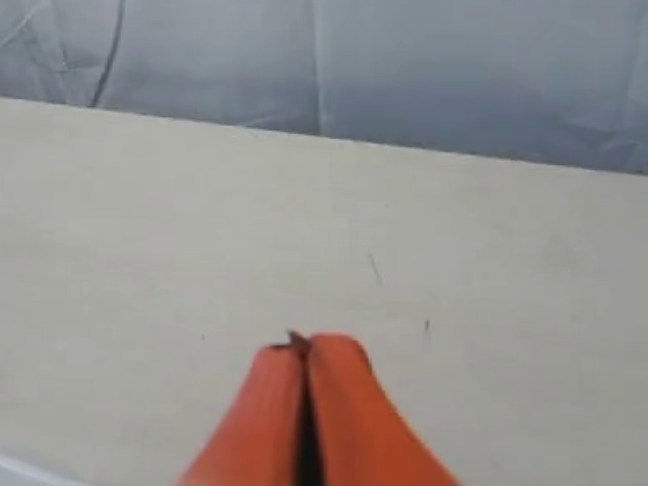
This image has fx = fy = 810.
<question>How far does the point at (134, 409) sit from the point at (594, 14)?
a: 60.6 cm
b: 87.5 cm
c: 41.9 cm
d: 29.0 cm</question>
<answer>c</answer>
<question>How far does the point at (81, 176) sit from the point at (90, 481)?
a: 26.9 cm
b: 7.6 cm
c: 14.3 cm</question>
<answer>a</answer>
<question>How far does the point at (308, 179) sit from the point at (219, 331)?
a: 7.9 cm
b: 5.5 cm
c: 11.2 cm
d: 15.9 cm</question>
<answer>d</answer>
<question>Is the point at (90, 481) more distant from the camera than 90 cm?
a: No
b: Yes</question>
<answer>a</answer>
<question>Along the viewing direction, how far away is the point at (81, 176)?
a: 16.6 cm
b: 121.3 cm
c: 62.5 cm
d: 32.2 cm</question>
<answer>c</answer>
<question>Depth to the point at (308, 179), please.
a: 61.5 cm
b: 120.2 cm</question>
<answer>a</answer>
